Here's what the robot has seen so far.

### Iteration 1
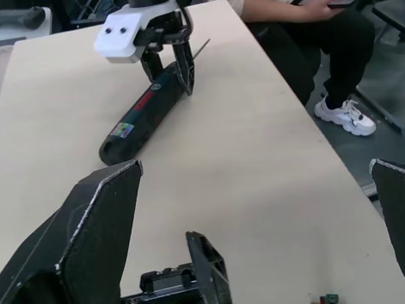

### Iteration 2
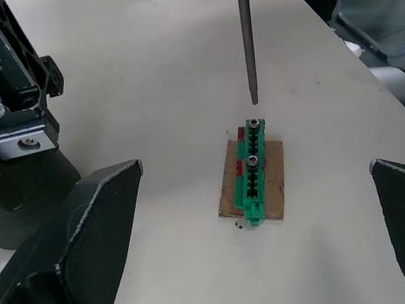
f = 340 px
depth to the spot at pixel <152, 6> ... 25.6 cm.
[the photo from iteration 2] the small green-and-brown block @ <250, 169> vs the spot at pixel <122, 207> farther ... The small green-and-brown block @ <250, 169>.
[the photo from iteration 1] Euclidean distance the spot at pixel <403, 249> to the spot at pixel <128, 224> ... 7.2 cm.
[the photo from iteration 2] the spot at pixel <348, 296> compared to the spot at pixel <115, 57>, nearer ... The spot at pixel <348, 296>.
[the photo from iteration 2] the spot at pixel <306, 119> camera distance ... 17.2 cm.
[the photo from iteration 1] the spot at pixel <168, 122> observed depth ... 41.3 cm.
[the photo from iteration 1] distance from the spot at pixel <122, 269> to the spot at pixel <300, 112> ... 34.5 cm.
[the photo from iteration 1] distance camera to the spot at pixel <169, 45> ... 51.9 cm.
